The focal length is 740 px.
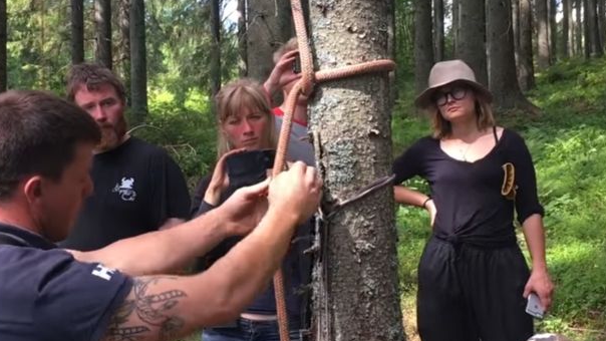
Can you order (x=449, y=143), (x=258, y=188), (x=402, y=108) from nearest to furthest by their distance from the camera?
(x=258, y=188) → (x=449, y=143) → (x=402, y=108)

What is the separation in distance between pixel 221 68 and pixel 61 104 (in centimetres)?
1780

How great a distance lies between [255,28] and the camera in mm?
7286

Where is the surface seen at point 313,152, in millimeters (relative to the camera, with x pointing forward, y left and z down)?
(2599, -36, -62)

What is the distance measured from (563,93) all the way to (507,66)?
304 centimetres

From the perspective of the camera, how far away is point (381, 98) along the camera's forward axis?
7.69 ft

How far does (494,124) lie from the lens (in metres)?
3.41

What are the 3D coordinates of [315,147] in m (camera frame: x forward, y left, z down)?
(2.35, -0.04, -0.07)

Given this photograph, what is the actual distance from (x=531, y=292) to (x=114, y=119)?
1.91 m

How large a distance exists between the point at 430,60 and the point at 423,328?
13115mm

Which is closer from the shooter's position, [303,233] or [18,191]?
[18,191]

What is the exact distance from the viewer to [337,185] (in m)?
2.31

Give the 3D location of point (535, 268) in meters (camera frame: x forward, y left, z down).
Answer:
(3.17, -0.96, 0.40)

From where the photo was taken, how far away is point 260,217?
2330mm

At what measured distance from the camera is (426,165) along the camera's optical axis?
337cm

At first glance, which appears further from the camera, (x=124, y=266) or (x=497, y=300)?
(x=497, y=300)

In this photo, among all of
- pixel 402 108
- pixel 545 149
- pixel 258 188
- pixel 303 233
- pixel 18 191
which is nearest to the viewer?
pixel 18 191

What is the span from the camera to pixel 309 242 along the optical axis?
2.67 metres

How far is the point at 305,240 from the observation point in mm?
2735

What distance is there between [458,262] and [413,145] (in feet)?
1.89

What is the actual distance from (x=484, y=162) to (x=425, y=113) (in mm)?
417

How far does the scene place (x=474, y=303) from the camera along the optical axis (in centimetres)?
323

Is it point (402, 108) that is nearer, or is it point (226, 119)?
point (226, 119)
